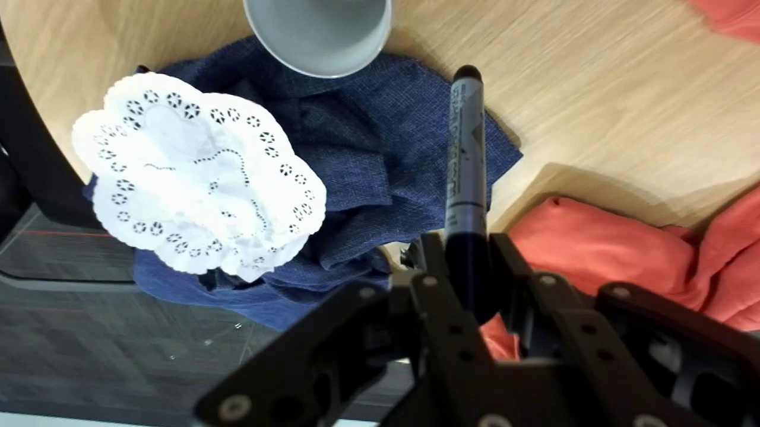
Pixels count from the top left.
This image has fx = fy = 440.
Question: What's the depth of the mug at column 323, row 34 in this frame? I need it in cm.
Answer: About 30.1 centimetres.

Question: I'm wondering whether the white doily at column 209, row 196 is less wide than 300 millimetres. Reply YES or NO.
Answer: YES.

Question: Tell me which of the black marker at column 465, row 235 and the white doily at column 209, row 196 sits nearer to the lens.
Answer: The black marker.

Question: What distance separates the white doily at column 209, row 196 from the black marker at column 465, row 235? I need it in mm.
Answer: About 319 millimetres.

